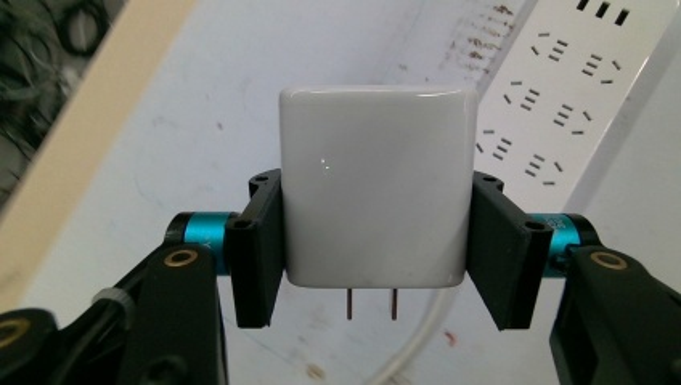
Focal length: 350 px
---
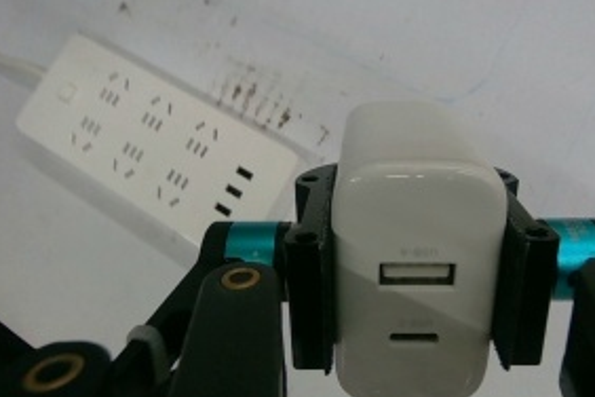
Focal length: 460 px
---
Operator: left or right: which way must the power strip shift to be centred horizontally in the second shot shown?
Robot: right
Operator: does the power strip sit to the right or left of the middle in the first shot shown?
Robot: right
